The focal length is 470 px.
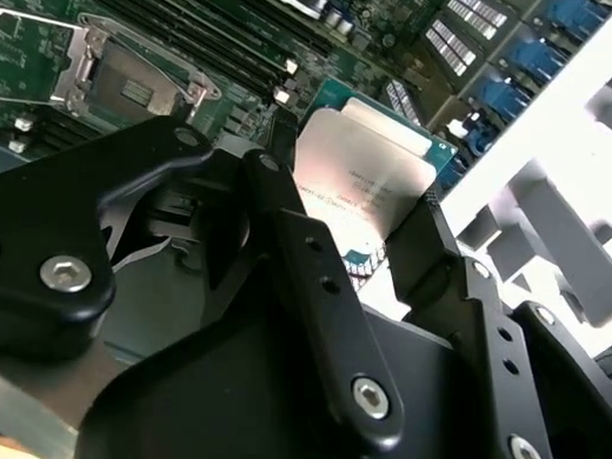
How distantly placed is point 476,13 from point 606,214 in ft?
0.82

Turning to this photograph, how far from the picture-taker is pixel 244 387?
0.217ft

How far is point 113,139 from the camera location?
0.10 m

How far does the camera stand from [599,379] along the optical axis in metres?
0.10

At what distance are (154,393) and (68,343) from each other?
15mm

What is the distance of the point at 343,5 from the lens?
28.4 centimetres

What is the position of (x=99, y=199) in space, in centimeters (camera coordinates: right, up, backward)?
(-3.6, 0.5, -8.1)

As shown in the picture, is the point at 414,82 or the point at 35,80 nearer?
the point at 414,82

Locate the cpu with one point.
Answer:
(365, 177)

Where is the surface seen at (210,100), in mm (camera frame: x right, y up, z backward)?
(-67, 91, -322)

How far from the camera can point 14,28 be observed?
0.30 metres

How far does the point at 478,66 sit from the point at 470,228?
198mm

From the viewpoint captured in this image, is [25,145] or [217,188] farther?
[25,145]

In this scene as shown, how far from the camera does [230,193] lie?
0.353 feet

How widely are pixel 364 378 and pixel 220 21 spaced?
27.9 cm

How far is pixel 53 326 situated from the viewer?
62 mm

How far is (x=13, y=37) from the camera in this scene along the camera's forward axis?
0.30 m

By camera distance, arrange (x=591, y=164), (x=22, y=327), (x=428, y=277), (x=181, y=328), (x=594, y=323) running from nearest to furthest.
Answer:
(x=22, y=327)
(x=428, y=277)
(x=594, y=323)
(x=181, y=328)
(x=591, y=164)
